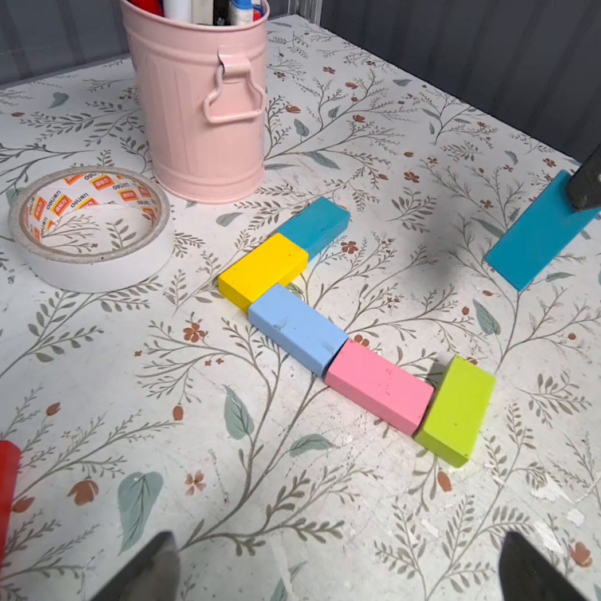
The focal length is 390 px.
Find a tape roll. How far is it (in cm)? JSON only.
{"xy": [91, 230], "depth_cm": 27.4}
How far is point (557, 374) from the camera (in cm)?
28.0
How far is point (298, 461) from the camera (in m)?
0.210
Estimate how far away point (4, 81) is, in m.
0.378
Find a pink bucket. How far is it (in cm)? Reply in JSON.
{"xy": [198, 65], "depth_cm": 23.7}
